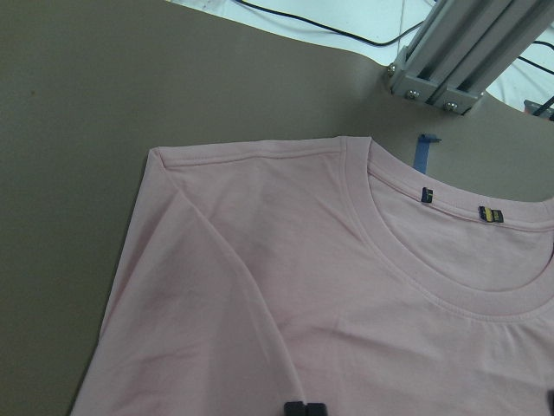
40 cm: is pixel <439, 334> farther than that from the camera?
no
Estimate, in the real 3D scene, the distance from pixel <217, 116> to pixel <141, 287>. Measure in centimeters.
about 13.0 cm
How far do you reckon pixel <145, 191> is from pixel <439, 334>, in centimeters?
about 20.9 cm
What's the z-distance of pixel <228, 101> from the camera, in centimeters?
about 29.6 cm
Pixel <141, 287> — depth, in centimeters?
about 23.5 cm
Which of these two is further from the camera: pixel <359, 218>, pixel <357, 396>?
pixel <359, 218>
